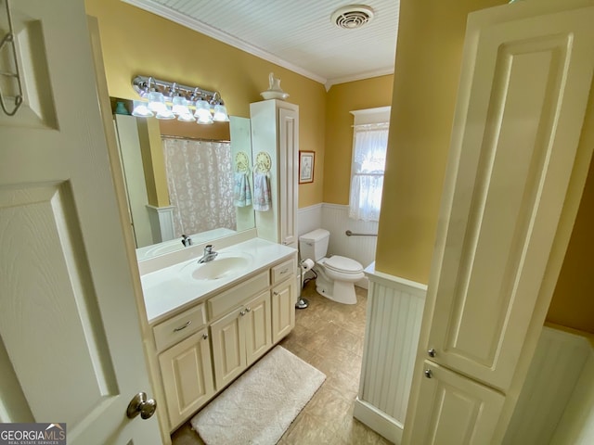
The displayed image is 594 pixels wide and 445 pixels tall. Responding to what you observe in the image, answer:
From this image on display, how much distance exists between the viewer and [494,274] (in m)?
0.78

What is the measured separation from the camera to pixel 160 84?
1497 mm

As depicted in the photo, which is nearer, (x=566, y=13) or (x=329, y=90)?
(x=566, y=13)

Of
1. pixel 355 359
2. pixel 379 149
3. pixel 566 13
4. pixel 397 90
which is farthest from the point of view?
pixel 379 149

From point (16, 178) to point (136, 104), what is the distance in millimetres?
1277

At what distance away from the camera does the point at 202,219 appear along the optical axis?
6.31 ft

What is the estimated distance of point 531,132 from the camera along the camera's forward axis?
0.66m

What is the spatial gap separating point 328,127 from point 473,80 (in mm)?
2413

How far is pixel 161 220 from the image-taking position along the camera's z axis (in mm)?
1664

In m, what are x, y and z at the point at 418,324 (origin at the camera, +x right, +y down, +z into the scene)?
(0.59, 0.50, 1.19)

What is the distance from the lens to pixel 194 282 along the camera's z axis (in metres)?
1.46

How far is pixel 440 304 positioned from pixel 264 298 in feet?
3.88

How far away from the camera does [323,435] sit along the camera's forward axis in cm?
142

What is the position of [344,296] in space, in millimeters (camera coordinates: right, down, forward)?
(530, 818, 2693)

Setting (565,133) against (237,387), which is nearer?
(565,133)

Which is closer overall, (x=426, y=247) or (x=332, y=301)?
(x=426, y=247)

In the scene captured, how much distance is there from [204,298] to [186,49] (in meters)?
1.59

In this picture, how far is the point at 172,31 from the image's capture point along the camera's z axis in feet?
4.94

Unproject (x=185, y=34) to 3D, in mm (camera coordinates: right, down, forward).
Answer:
(-723, -1214, 1569)

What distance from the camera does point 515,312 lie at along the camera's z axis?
77cm

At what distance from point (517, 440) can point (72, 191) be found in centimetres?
184

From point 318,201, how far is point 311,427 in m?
2.32

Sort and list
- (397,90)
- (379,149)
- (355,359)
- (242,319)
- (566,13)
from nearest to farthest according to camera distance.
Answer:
(566,13) < (397,90) < (242,319) < (355,359) < (379,149)
